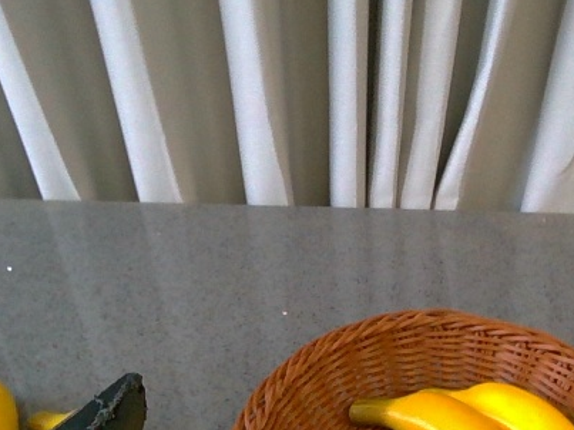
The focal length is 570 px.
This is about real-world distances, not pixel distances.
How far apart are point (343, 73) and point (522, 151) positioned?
21.9cm

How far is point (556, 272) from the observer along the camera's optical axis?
1.753 ft

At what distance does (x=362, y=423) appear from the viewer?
351 mm

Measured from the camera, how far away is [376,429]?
13.92 inches

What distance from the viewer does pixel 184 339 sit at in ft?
1.57

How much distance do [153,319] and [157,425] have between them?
0.419 ft

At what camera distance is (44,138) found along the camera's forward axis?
696 millimetres

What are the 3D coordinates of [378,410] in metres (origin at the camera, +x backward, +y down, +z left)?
(-0.342, 0.122, -0.057)

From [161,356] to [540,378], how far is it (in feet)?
0.94

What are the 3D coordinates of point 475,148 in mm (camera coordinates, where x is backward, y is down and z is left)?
(-619, -73, -207)

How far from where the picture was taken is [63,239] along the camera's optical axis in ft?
2.11

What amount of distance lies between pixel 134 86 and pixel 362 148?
0.838 ft

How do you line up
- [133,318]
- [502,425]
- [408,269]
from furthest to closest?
[408,269] → [133,318] → [502,425]

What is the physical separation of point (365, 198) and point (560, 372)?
1.235 feet

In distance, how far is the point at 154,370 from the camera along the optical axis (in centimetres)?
44.4

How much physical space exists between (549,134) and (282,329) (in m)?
0.35

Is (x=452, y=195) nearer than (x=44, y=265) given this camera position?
No

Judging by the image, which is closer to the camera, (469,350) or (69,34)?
(469,350)

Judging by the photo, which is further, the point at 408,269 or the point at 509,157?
the point at 509,157

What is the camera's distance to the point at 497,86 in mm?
581

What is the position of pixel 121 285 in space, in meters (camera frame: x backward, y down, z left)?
(-0.559, 0.069, 0.159)

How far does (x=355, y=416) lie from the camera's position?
0.35 metres

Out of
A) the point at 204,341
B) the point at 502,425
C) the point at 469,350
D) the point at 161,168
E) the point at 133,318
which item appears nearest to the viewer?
the point at 502,425
